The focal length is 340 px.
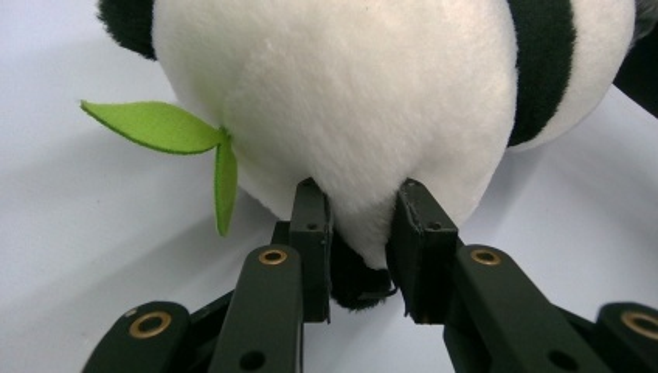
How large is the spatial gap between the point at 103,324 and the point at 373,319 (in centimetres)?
10.2

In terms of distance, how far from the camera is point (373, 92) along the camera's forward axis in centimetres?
8.2

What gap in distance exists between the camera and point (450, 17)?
88 mm

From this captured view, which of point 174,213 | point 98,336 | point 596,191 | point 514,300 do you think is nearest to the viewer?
point 514,300

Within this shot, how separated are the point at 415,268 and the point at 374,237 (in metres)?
0.022

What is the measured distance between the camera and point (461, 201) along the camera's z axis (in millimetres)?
110

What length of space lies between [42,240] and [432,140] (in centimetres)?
13.5

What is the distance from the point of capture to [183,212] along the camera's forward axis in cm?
14.1

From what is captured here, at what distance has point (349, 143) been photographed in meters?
0.086

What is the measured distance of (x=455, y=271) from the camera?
0.069m

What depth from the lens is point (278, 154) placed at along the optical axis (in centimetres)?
9.5

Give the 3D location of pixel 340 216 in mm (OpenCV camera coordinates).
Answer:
(3, 8, 94)

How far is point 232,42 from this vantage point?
0.082m

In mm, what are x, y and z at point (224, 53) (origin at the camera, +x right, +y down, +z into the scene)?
(-26, -33, 84)

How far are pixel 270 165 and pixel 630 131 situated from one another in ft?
1.412

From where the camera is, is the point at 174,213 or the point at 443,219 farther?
the point at 174,213

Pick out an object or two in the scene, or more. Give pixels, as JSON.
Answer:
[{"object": "green felt leaf", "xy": [179, 140]}]

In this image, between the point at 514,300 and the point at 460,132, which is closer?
the point at 514,300
